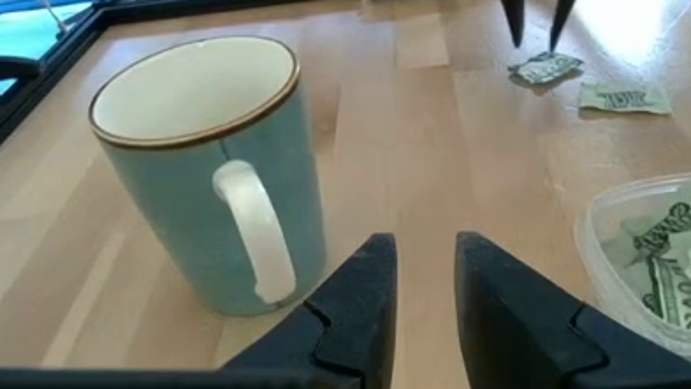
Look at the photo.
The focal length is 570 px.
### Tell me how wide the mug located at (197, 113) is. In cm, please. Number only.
8.1

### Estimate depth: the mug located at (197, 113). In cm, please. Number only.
26.6

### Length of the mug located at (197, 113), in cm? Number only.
13.8

